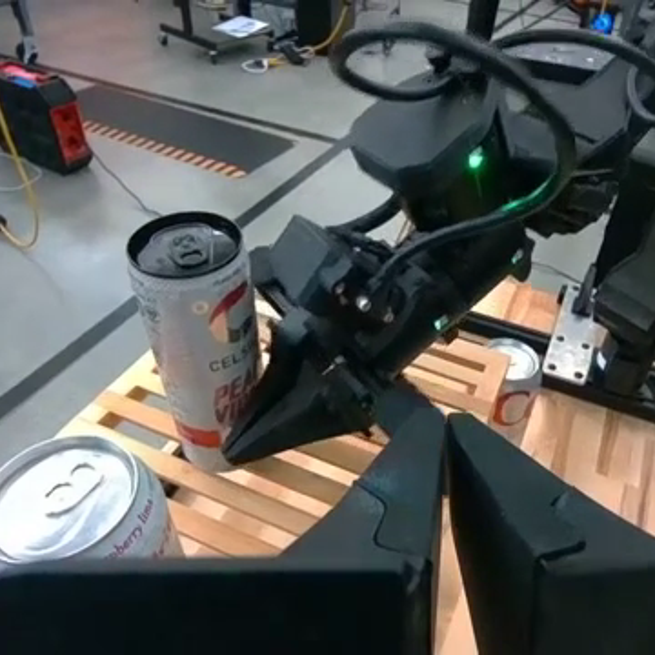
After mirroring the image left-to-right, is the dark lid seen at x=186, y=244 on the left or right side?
Right
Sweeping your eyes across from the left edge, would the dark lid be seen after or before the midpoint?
Before
